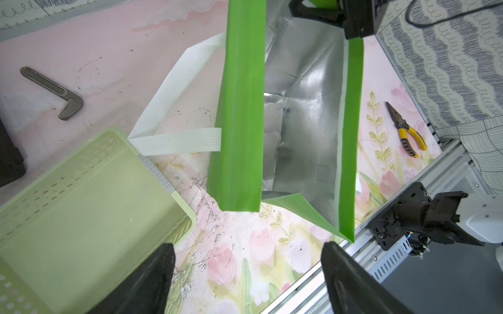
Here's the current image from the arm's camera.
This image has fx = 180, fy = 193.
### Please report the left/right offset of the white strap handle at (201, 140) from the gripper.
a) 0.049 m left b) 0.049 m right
a

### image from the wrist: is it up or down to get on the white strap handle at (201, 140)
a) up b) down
a

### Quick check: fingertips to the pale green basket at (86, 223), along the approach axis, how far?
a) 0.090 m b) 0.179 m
b

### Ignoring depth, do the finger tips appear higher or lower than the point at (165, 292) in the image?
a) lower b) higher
b

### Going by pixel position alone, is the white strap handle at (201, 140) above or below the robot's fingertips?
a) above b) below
a

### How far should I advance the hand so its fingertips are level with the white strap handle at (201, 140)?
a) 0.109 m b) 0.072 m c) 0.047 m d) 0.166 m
a

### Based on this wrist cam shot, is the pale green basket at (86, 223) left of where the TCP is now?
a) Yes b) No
a

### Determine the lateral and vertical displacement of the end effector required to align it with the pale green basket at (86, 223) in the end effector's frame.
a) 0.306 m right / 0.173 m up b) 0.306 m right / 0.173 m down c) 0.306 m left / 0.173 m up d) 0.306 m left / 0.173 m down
d

